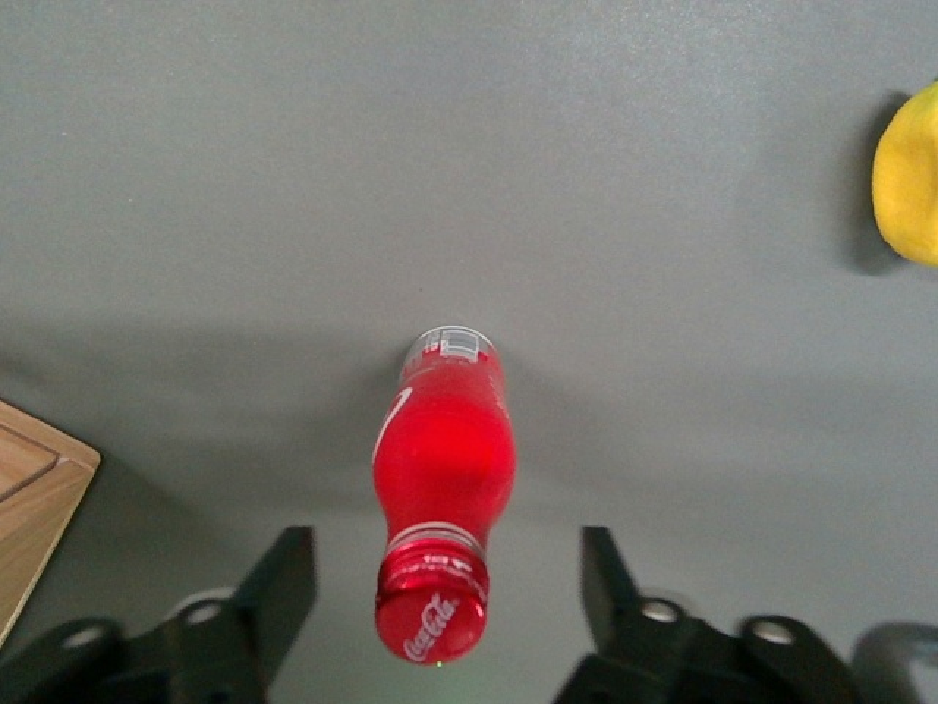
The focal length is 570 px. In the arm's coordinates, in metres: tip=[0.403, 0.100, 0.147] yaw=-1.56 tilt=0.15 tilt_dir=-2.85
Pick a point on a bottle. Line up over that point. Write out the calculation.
Bottle: at (444, 448)
Going straight down, the gripper lands at: (440, 546)
Offset right in the picture ≈ 0.002 m
Offset up in the picture ≈ 0.019 m
Picture right, in the arm's axes = (cos(yaw), sin(yaw)) = (cos(-1.56), sin(-1.56)) = (0.011, -1.000)
Picture up, in the arm's axes = (-sin(yaw), cos(yaw)) = (1.000, 0.011)
Move = offset right · picture right + offset up · picture up = 0.002 · (0.011, -1.000) + 0.019 · (1.000, 0.011) = (0.019, -0.002) m
New position = tip + move = (0.403, 0.100) + (0.019, -0.002) = (0.422, 0.098) m
Distance to move = √(0.019² + (-0.002)²) = 0.019 m
Lined up already (within 0.02 m)? 0.019 < 0.02, so yes
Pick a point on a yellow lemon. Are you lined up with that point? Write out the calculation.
Yellow lemon: at (906, 153)
Going straight down, the gripper lands at: (440, 546)
Offset right in the picture ≈ 0.221 m
Offset up in the picture ≈ 0.109 m
Picture right, in the arm's axes = (cos(yaw), sin(yaw)) = (cos(-1.56), sin(-1.56)) = (0.011, -1.000)
Picture up, in the arm's axes = (-sin(yaw), cos(yaw)) = (1.000, 0.011)
Move = offset right · picture right + offset up · picture up = 0.221 · (0.011, -1.000) + 0.109 · (1.000, 0.011) = (0.111, -0.220) m
New position = tip + move = (0.403, 0.100) + (0.111, -0.220) = (0.514, -0.120) m
Distance to move = √(0.111² + (-0.220)²) = 0.246 m
Lined up (within 0.02 m)? 0.246 ≥ 0.02, so no
